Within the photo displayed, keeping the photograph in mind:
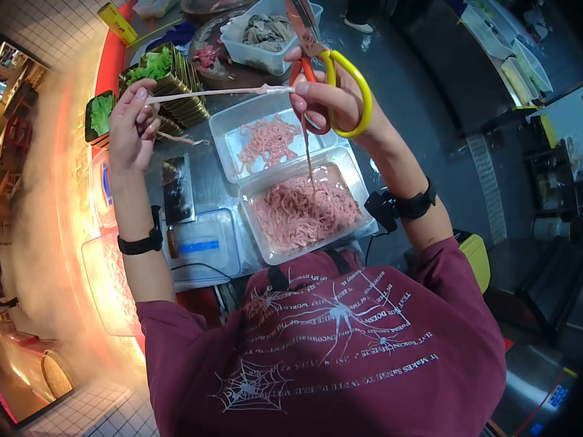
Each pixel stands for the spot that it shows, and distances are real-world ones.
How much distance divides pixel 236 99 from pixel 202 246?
500mm

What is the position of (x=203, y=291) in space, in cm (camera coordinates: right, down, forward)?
(-42.4, 36.3, 100.0)

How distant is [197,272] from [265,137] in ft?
1.538

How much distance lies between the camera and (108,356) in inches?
32.08

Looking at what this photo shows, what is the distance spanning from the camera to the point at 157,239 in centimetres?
30.0

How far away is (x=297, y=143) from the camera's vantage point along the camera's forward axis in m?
0.658

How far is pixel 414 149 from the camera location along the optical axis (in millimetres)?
1458

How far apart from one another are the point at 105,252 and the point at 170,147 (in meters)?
0.471

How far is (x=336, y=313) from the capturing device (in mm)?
295

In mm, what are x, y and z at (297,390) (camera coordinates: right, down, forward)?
(9, 175, 178)

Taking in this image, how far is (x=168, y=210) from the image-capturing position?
0.643 m

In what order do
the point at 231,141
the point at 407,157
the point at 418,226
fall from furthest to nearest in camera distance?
the point at 231,141
the point at 418,226
the point at 407,157

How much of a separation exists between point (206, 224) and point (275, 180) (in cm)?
25.2

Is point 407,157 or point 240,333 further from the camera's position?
point 240,333

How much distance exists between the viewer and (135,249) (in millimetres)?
272

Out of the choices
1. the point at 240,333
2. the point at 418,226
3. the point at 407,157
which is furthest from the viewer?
the point at 240,333

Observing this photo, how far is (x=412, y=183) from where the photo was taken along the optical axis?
265 mm

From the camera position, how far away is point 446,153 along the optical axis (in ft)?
4.302

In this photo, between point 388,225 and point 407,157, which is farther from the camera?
point 388,225

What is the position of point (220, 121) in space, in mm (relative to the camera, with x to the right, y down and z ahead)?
(-231, -318, 662)

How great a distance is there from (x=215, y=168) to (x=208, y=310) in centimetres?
74.0

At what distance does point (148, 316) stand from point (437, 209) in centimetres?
47.5

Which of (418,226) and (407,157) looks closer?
(407,157)
